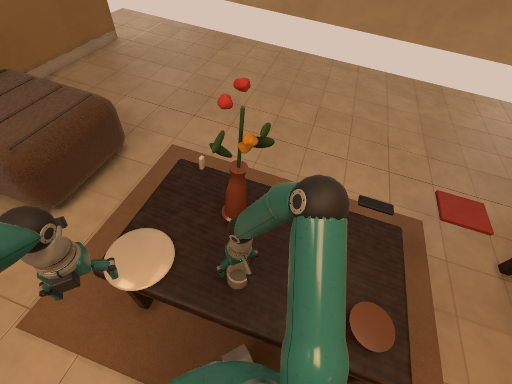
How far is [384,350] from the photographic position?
0.762m

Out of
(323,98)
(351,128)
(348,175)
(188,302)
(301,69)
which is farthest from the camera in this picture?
(301,69)

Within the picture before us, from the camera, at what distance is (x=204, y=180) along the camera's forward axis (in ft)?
3.828

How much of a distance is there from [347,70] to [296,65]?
2.110 ft

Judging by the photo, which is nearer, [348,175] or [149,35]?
[348,175]

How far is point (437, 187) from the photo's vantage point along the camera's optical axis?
200.0cm

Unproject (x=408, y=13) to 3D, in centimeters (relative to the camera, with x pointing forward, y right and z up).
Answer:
(380.2, 226.4, 265.0)

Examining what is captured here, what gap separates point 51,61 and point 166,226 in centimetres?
250.2

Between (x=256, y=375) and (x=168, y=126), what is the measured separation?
1.970 m

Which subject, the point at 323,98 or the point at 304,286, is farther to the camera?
the point at 323,98

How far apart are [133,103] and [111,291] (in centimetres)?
167.3

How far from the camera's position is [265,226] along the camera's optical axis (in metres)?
0.526

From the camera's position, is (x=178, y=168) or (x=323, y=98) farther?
(x=323, y=98)

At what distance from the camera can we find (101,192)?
64.69 inches

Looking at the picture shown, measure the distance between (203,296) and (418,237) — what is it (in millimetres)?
1482

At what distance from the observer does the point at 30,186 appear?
1312mm

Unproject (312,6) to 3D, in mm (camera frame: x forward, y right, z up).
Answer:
(4100, 905, 2970)

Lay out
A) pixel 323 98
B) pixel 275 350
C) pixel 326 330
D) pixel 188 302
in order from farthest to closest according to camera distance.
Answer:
pixel 323 98 > pixel 275 350 > pixel 188 302 > pixel 326 330

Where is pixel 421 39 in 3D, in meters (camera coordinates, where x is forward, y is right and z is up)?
(3.975, 2.569, 2.367)

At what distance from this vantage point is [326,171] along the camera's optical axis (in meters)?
1.984

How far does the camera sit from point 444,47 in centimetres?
395.8

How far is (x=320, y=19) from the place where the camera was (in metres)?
4.192

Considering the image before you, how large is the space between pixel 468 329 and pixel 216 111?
2.294 meters
